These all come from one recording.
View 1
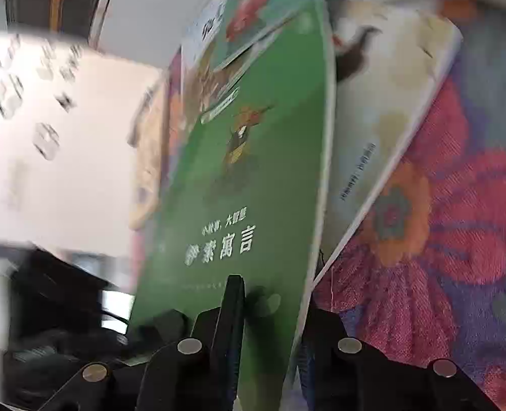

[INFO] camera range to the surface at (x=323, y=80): 14.2 cm
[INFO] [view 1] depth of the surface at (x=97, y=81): 157.6 cm
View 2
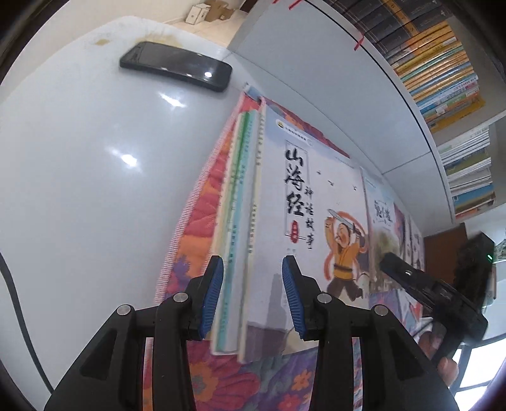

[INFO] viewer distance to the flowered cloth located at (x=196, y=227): 15.4 cm
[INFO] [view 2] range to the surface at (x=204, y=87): 21.2 cm
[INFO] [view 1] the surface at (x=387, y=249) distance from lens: 12.0 cm
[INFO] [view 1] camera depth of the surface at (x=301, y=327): 10.2 cm
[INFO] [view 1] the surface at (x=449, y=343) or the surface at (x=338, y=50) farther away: the surface at (x=338, y=50)
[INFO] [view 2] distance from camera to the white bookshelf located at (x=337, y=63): 25.8 cm
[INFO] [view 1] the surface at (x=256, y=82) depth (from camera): 20.1 cm
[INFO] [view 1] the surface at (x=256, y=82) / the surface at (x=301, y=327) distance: 16.2 cm
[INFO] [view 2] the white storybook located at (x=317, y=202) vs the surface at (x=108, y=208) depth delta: 7.1 cm
